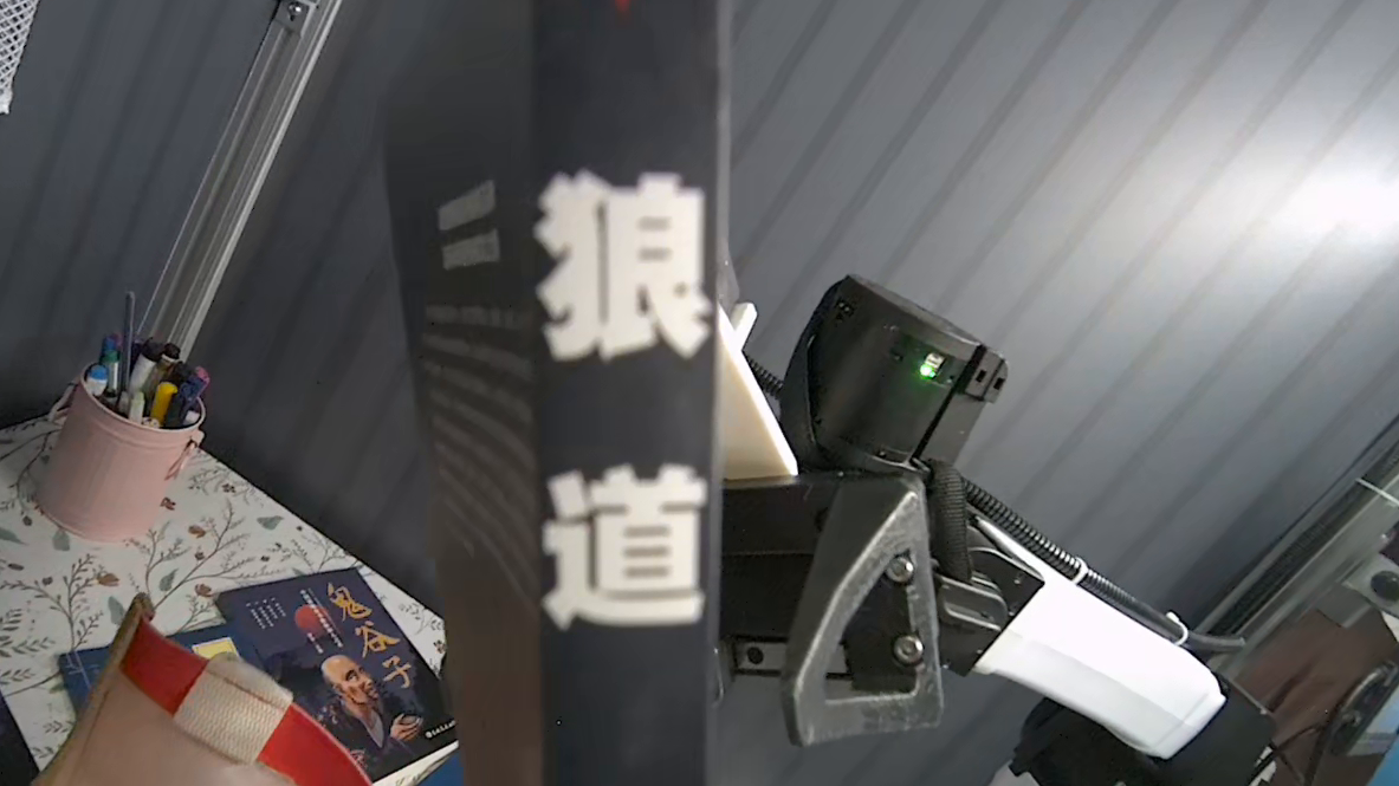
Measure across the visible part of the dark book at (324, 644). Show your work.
True span: about 20.5 cm
Endpoints: (276, 580), (412, 762)
Span in the image = sqrt((412 - 276)^2 + (762 - 580)^2) = 227 px
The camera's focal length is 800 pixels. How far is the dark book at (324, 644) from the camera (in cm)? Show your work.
Depth = focal length * true span / span in the image = 800 * 20.5 / 227 = 72.2 cm
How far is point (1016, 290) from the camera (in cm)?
71.0
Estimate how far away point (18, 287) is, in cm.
64.1
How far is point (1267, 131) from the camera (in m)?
0.649
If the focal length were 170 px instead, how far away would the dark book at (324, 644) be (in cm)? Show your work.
Depth = focal length * true span / span in the image = 170 * 20.5 / 227 = 15.4 cm
